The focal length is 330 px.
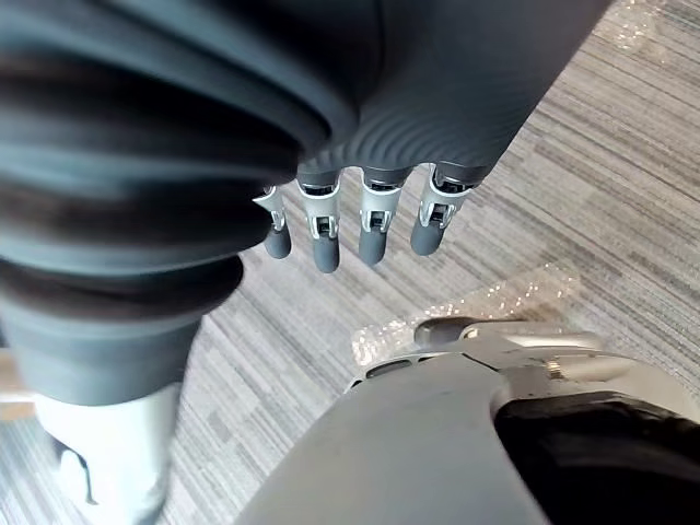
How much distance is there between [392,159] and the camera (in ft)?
0.291

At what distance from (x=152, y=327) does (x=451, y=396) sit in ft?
0.269

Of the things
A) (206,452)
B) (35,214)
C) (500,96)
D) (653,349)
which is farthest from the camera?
(206,452)

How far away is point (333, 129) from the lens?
62 mm

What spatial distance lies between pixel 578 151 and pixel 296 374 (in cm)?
62.8

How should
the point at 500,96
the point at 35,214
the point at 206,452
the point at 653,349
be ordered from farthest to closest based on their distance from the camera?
the point at 206,452
the point at 653,349
the point at 500,96
the point at 35,214

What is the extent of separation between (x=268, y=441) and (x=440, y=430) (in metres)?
0.660

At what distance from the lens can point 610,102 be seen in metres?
0.535

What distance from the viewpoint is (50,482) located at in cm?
84.4

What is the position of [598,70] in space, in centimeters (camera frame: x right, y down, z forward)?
(42.7, -34.2, 54.2)

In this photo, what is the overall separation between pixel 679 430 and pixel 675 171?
55.9cm

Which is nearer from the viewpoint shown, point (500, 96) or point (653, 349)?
point (500, 96)

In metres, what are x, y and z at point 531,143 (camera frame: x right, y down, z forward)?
(0.320, -0.224, 0.558)

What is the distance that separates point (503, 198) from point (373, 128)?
565 millimetres

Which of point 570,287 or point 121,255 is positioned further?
point 570,287

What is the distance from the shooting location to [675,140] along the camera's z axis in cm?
50.6

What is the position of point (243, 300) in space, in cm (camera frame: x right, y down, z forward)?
(-20.5, 5.1, 68.4)

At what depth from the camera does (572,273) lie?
0.527 m

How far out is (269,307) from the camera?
66.8cm

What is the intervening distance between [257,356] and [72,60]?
0.674m

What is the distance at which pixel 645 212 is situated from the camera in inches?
20.00

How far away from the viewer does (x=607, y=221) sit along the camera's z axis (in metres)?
0.521

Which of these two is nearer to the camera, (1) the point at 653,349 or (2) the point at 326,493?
(2) the point at 326,493
